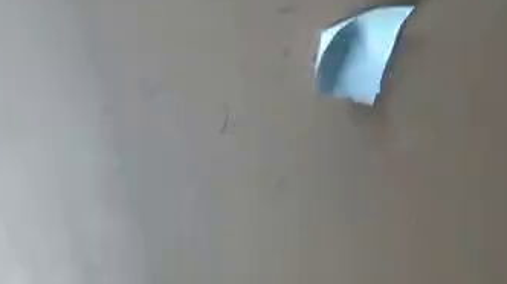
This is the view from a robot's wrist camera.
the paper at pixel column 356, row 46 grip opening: 5 centimetres
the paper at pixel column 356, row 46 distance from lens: 38 centimetres
